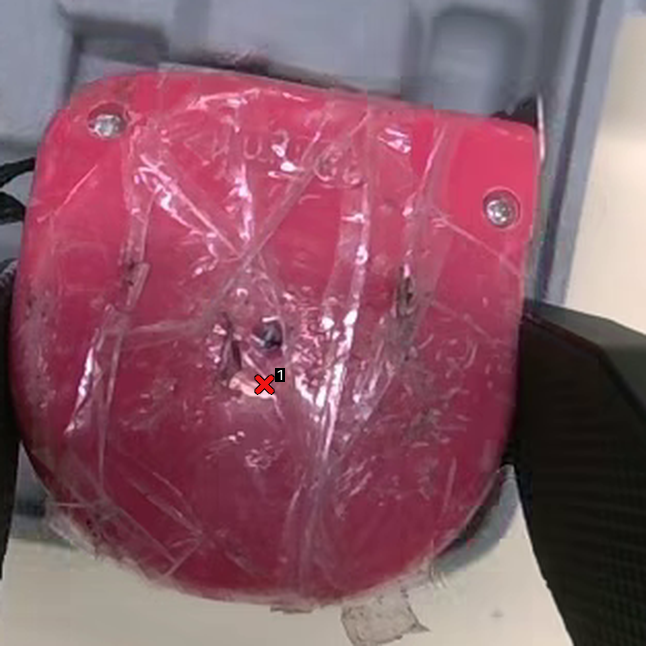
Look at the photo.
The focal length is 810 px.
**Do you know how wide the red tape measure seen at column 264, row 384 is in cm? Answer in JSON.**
{"value_cm": 5.5}

